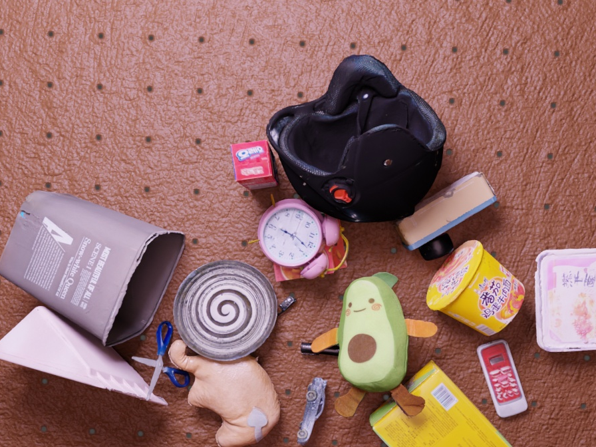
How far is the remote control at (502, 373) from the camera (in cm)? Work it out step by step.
Edges: (490, 342), (514, 415)
Physical size across the line of sight: about 13.6 cm
Size in pixels = sqrt((514 - 490)^2 + (415 - 342)^2) = 77 px
Focal length: about 610 px
Depth = focal length * physical size / size in pixels = 610 * 13.6 / 77 = 107.7 cm
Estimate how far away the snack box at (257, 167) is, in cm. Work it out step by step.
Edges: (250, 141), (258, 189)
Physical size across the line of sight: about 7.7 cm
Size in pixels = sqrt((258 - 250)^2 + (189 - 141)^2) = 49 px
Depth = focal length * physical size / size in pixels = 610 * 7.7 / 49 = 95.9 cm
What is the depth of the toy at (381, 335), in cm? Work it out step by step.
Edges: (353, 281), (353, 415)
Physical size across the line of sight: about 22.7 cm
Size in pixels = 415 - 281 = 134 px
Depth = focal length * physical size / size in pixels = 610 * 22.7 / 134 = 103.3 cm
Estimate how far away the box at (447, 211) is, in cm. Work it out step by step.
Edges: (400, 237), (489, 183)
Physical size across the line of sight: about 17.5 cm
Size in pixels = sqrt((489 - 400)^2 + (237 - 183)^2) = 104 px
Depth = focal length * physical size / size in pixels = 610 * 17.5 / 104 = 102.6 cm
